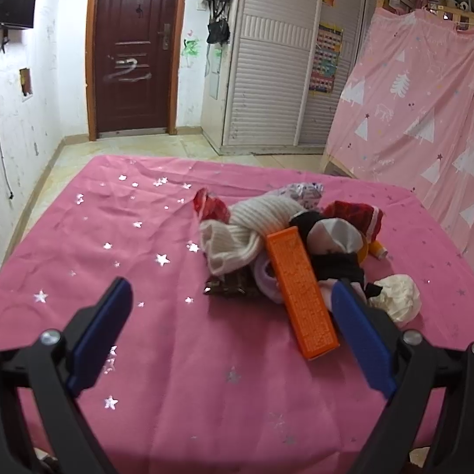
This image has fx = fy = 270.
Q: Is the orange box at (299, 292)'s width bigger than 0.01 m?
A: yes
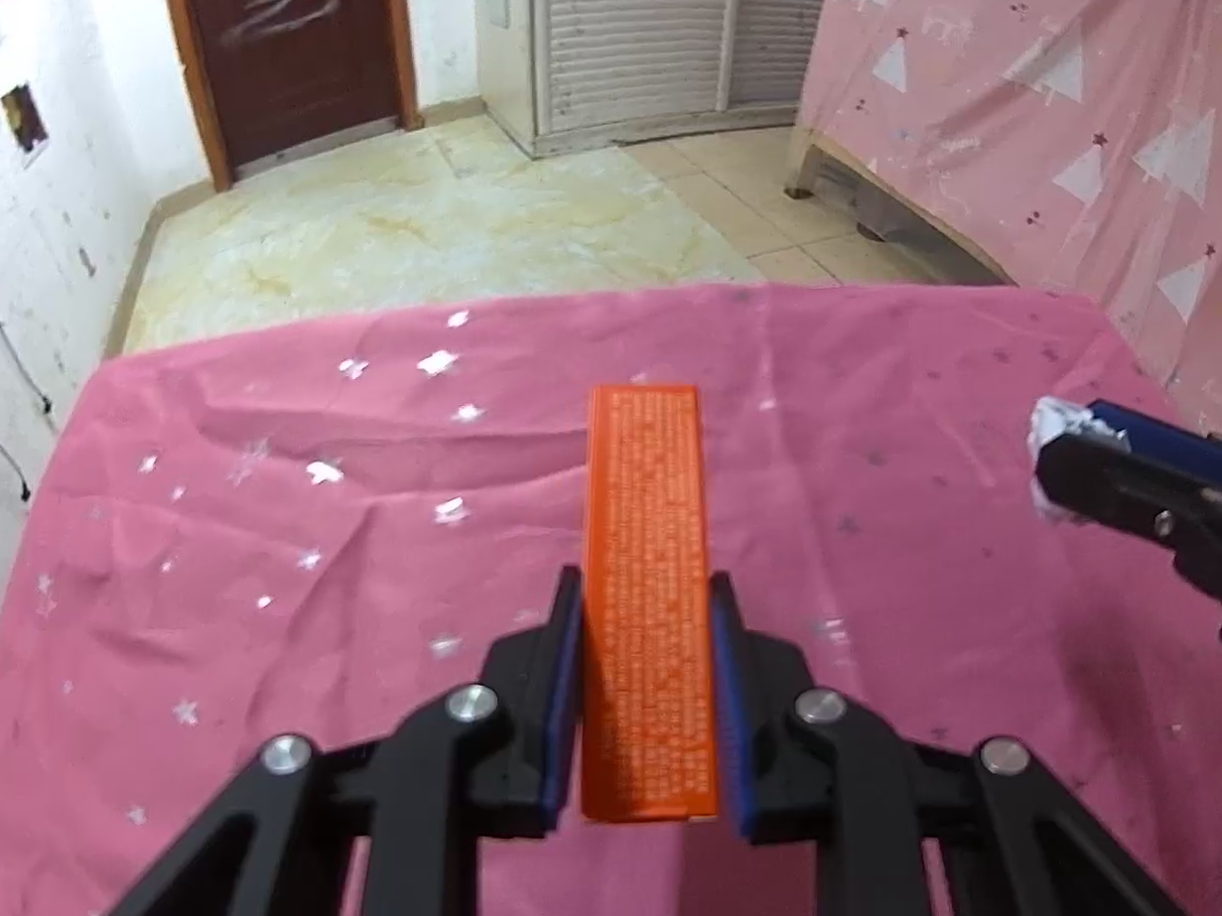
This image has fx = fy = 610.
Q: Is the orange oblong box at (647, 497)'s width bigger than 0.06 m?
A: no
